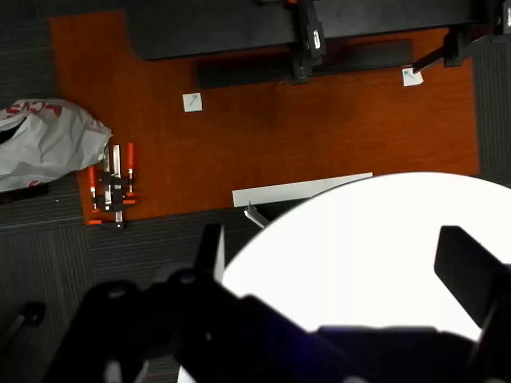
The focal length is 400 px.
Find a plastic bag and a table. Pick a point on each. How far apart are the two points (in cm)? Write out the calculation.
Plastic bag: pixel (30, 145), depth ≈ 89.6 cm
Table: pixel (392, 215), depth ≈ 47.6 cm
Gap across the image ≈ 68.5 cm
Depth gap = 89.6 - 47.6 = 42.0 cm
Straight-line distance = √(gap across the image² + depth gap²) = √(68.5² + 42.0²) = 80.4 cm
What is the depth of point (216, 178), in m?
1.22
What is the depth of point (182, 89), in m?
1.18
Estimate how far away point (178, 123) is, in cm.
119.3
